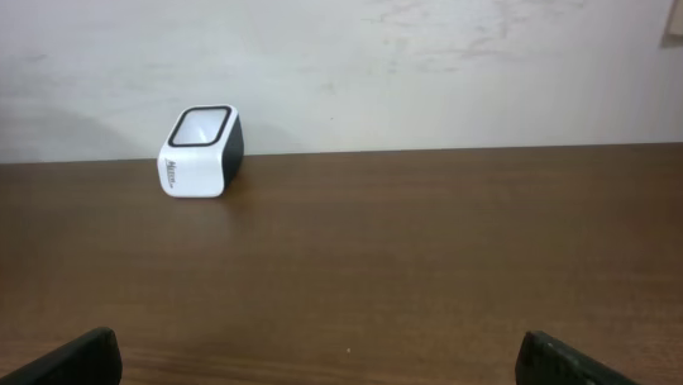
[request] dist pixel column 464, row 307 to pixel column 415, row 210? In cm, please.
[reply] 15.5 centimetres
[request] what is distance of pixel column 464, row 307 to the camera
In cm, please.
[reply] Close to 33.7 centimetres.
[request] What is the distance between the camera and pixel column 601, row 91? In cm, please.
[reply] Looks like 55.9 centimetres.
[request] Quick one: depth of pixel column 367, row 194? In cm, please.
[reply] Approximately 51.5 centimetres.
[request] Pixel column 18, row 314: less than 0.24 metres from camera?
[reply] No
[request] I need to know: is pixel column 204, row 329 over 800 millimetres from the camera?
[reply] No
